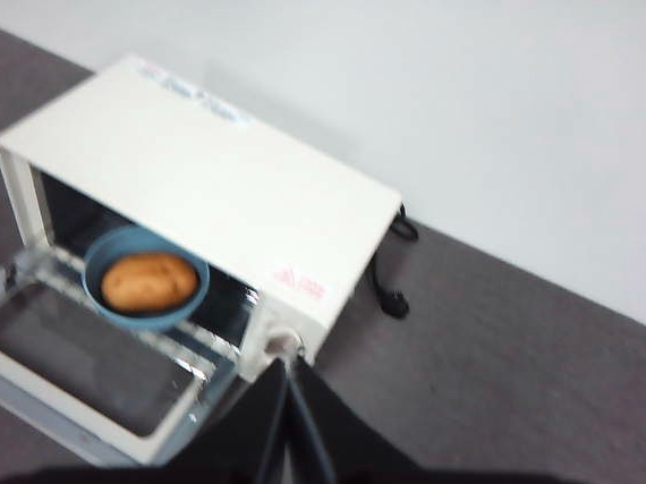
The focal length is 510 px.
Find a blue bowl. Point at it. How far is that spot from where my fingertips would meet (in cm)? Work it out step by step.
Where the fingertips would meet: at (291, 369), depth ≈ 13.4 cm
Blue bowl: at (128, 240), depth ≈ 52.0 cm
Ahead = object depth - fingertip depth = 52.0 - 13.4 = 38.6 cm
Right of the fingertips ≈ -16.6 cm
Down from the fingertips ≈ -5.6 cm
Straight-line distance = √(ahead² + right² + down²) = √(38.6² + (-16.6)² + (-5.6)²) = 42.4 cm
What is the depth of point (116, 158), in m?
0.503
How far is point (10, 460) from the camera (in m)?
0.508
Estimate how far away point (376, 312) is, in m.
0.718
